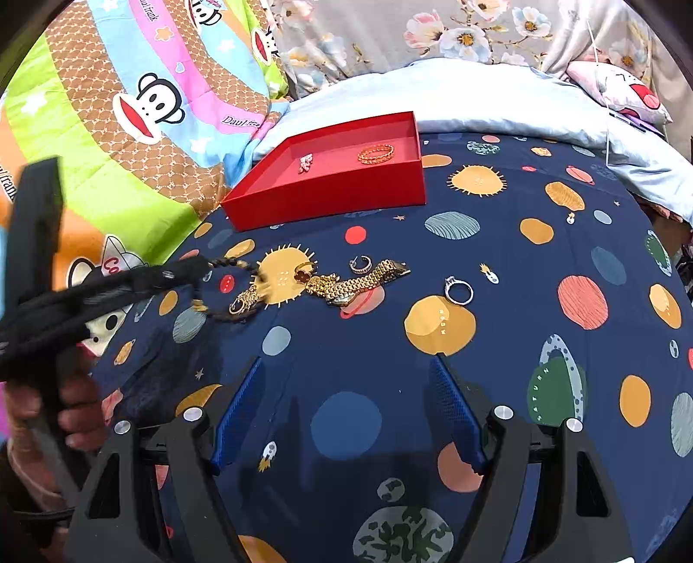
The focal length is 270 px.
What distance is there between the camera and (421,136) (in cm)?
39.3

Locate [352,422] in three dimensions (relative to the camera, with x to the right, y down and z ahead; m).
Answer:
(0.002, 0.075, 0.142)

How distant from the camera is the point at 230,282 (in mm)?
258

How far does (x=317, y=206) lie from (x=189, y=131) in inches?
19.71

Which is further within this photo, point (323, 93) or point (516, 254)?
point (323, 93)

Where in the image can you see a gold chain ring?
(376, 154)

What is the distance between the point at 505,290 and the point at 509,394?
7.6 centimetres

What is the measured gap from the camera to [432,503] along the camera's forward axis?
0.325ft

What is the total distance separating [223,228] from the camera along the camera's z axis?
1.176 feet

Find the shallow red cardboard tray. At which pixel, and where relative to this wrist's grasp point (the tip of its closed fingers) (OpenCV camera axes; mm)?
[329,202], offset (-20, -130, 141)

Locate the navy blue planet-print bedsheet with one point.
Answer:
(498, 243)

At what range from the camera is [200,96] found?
50.3 centimetres

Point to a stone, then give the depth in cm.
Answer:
(458, 290), 17.9 cm

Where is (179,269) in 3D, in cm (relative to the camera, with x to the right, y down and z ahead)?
(-11.3, -1.5, 15.4)

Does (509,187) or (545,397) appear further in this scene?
(509,187)

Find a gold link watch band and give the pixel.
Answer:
(360,282)

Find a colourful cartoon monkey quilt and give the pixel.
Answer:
[130,121]

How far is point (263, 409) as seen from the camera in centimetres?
16.1

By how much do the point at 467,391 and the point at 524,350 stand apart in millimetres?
83

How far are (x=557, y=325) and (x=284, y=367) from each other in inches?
7.45

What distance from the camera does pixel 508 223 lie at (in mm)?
207

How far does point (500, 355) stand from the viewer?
140mm

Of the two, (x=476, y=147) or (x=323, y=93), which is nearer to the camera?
(x=476, y=147)
